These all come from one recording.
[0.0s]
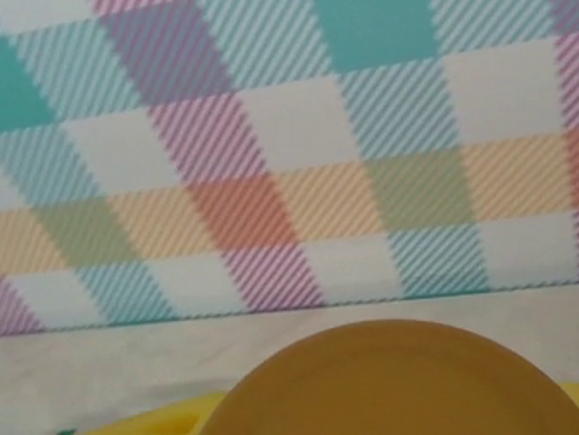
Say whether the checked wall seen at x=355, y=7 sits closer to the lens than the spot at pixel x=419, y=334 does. Nope.
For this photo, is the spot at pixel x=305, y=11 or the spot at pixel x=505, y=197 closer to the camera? spot at pixel x=305, y=11
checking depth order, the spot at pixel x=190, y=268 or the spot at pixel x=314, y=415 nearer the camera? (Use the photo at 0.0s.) spot at pixel x=314, y=415
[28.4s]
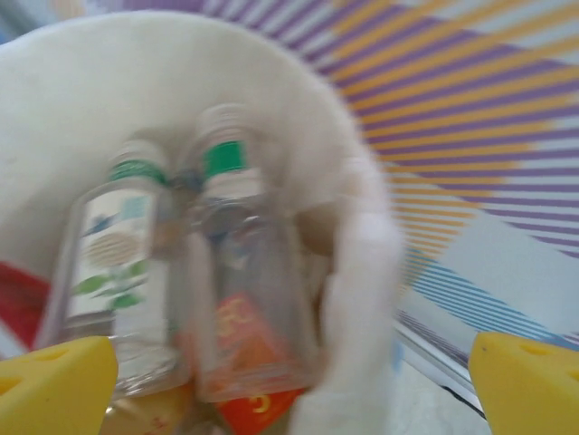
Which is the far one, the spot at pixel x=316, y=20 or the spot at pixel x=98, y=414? spot at pixel x=316, y=20
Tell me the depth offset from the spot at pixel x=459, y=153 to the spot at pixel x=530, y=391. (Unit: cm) -8.6
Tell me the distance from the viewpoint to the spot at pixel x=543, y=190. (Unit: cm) 14.4
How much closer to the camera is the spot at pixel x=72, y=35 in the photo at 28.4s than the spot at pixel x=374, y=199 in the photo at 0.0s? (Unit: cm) 43.6
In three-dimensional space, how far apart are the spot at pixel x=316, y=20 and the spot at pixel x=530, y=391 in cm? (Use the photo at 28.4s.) 14.5
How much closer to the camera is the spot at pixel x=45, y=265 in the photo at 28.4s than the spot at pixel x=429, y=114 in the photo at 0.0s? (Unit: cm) 29.4
